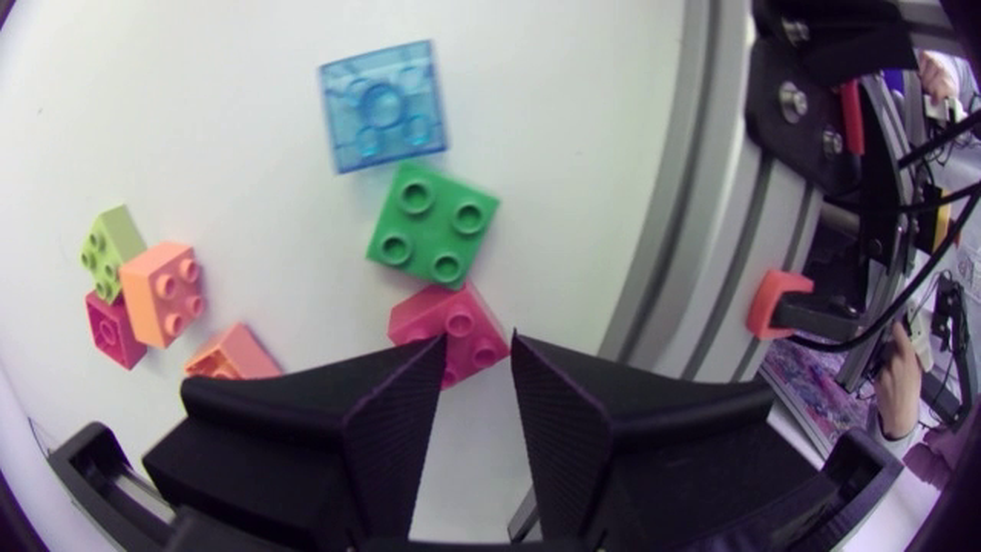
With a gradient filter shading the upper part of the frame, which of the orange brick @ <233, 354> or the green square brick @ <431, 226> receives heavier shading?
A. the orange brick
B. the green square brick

B

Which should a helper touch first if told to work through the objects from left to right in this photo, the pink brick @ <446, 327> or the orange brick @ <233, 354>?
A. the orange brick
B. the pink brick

A

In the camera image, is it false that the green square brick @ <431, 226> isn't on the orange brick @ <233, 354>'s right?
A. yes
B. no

A

